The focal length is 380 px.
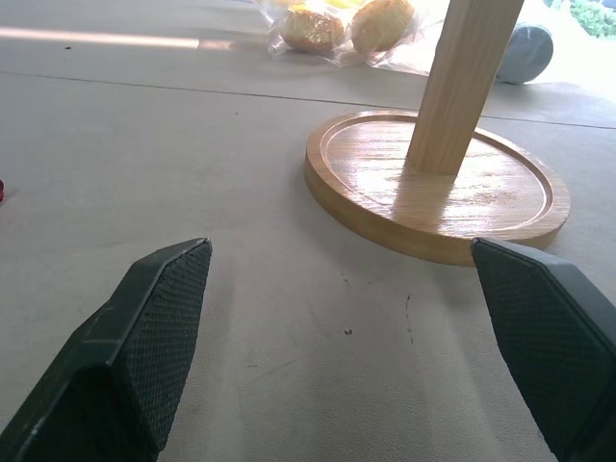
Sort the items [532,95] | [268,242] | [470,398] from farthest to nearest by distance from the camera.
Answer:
[532,95] > [268,242] > [470,398]

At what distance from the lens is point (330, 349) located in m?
0.11

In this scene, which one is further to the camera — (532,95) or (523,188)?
(532,95)

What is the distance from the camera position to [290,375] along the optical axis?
10.4cm

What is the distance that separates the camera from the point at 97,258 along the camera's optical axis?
0.13 metres

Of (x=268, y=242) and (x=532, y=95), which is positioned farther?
(x=532, y=95)

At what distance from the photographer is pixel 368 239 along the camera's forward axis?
15.7 centimetres

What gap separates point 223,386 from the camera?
99 millimetres

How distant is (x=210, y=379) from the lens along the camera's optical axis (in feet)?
0.33

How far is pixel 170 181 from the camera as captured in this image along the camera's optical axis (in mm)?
178

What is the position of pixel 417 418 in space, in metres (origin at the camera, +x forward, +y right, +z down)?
(0.097, 0.028, 0.048)

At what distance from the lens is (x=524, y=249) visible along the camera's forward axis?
0.09 m

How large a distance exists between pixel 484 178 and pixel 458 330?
0.10 meters

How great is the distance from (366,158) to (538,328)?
0.13 metres

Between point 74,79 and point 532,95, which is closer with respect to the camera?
point 74,79

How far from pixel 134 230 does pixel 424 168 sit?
0.14 metres

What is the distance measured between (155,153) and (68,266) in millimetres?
88

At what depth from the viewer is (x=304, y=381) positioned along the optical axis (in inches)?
4.04

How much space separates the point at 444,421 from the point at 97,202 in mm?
151

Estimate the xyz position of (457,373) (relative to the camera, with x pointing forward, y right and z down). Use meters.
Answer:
(0.109, 0.043, 0.041)

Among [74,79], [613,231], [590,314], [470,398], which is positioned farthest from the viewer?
[74,79]

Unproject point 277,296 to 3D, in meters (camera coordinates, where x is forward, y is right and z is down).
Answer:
(0.126, -0.010, 0.021)

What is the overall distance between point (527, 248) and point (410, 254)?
6.5cm
